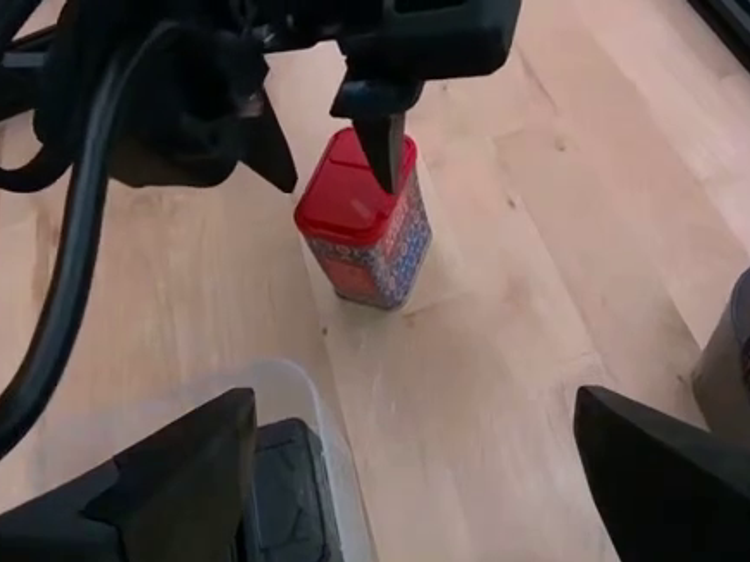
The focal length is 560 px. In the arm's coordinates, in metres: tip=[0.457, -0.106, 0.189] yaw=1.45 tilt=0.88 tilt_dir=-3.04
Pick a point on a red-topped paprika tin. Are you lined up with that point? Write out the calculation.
Red-topped paprika tin: at (362, 224)
Where the gripper would land if lowered straight down: (485, 530)
Offset right in the image ≈ -0.039 m
Offset up in the image ≈ 0.125 m
Image right, in the arm's axes = (cos(yaw), sin(yaw)) = (cos(1.45), sin(1.45)) = (0.121, 0.993)
Image up, in the arm's axes = (-sin(yaw), cos(yaw)) = (-0.993, 0.121)
Move = offset right × image right + offset up × image up = -0.039 × (0.121, 0.993) + 0.125 × (-0.993, 0.121) = (-0.129, -0.024) m
Target = tip + move = (0.457, -0.106) + (-0.129, -0.024) = (0.328, -0.130) m
Length of the move = √((-0.129)² + (-0.024)²) = 0.131 m
Lined up (within 0.02 m)? 0.131 ≥ 0.02, so no
